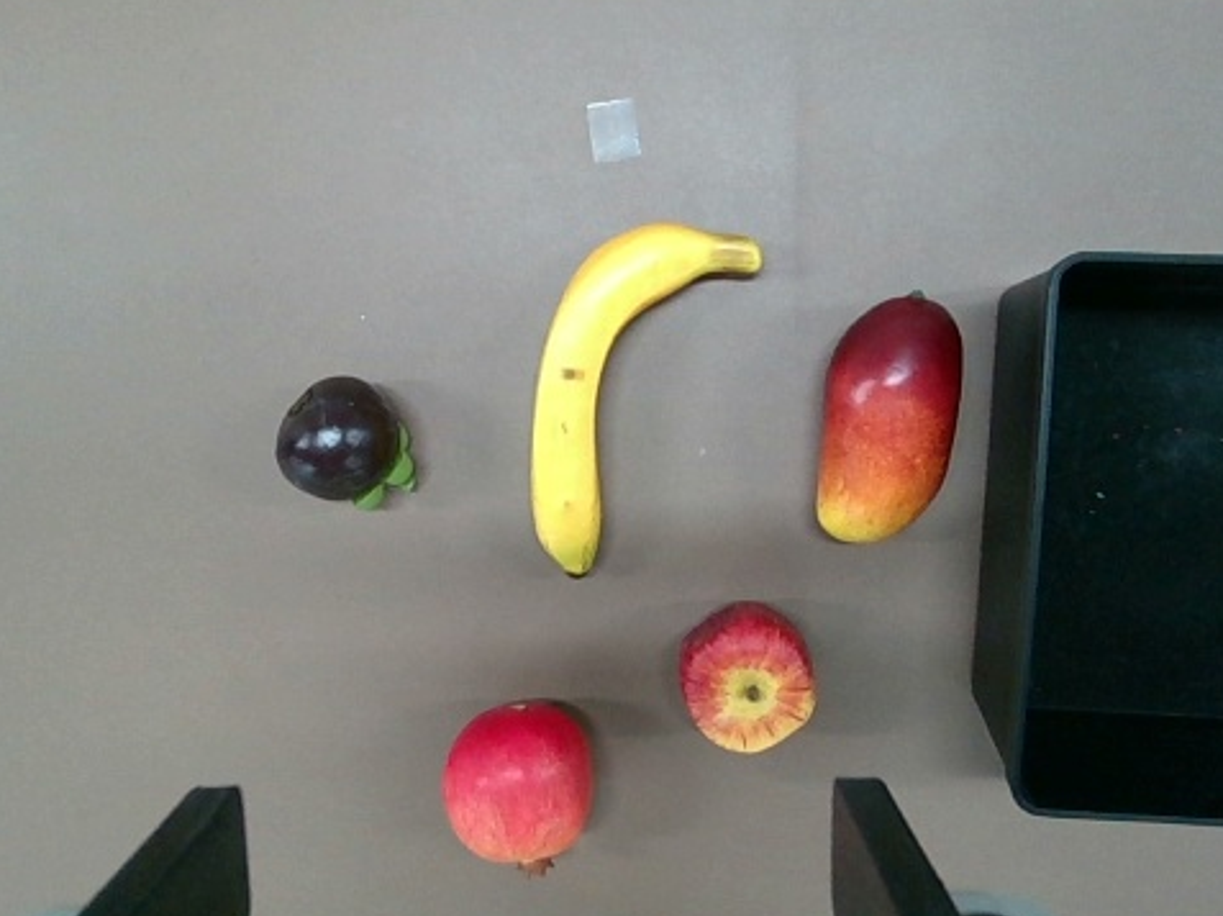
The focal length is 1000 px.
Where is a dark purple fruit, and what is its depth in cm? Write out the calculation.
Location: (339, 440)
Edge pixels: (294, 487), (383, 398)
Apparent span = √((383 − 294)² + (487 − 398)²) = 126 px
Physical span ≈ 6.1 cm
Distance = focal length × physical span / apparent span = 1000 × 6.1 / 126 = 48.4 cm
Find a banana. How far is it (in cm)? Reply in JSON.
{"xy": [583, 381], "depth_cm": 48.2}
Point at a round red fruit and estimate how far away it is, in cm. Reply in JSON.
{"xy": [519, 781], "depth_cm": 47.9}
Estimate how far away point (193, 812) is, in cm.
13.7
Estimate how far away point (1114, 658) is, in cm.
51.2
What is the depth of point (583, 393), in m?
0.483
